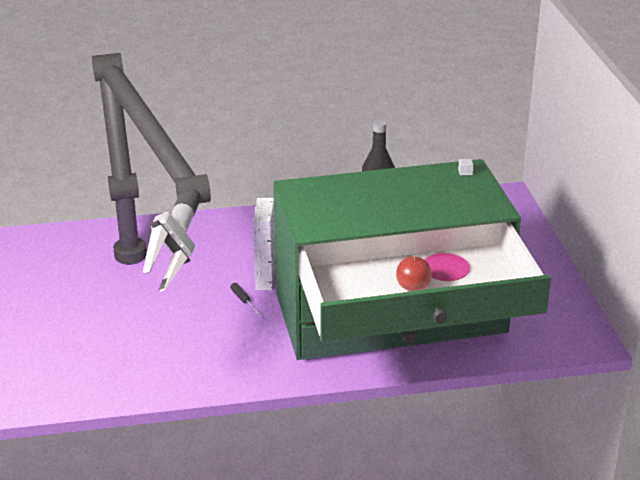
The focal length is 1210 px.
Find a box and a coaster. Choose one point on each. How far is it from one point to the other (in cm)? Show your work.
Box: pixel (264, 243), depth: about 261.3 cm
Coaster: pixel (448, 266), depth: about 240.5 cm
Difference across the image: about 37.7 cm
Depth difference = 261.3 - 240.5 = 20.8 cm
Distance = sqrt(difference across the image^2 + depth difference^2) = sqrt(37.7^2 + 20.8^2) = 43.1 cm
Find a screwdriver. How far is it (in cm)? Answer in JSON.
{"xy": [241, 294], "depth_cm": 263.5}
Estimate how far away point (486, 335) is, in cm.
252.7
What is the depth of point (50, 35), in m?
5.544
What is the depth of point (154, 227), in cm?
226.2
